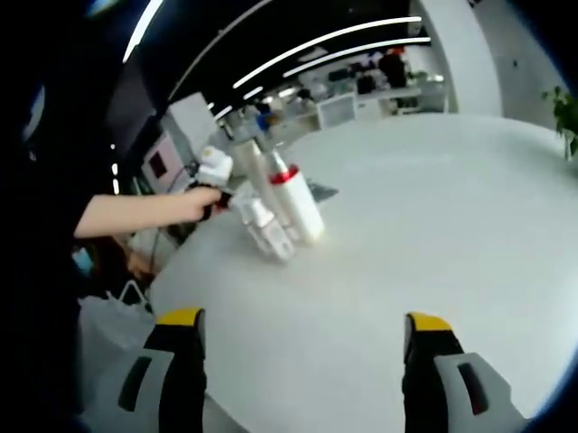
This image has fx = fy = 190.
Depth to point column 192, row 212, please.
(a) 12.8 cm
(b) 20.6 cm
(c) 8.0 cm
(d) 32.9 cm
(d) 32.9 cm
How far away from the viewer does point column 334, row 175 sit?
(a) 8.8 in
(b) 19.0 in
(b) 19.0 in
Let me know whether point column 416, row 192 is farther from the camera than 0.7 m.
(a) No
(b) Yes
(a) No
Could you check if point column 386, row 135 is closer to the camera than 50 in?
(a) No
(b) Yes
(b) Yes
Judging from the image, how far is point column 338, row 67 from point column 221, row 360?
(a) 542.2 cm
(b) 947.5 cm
(a) 542.2 cm
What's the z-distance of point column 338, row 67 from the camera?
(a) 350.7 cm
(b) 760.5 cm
(a) 350.7 cm
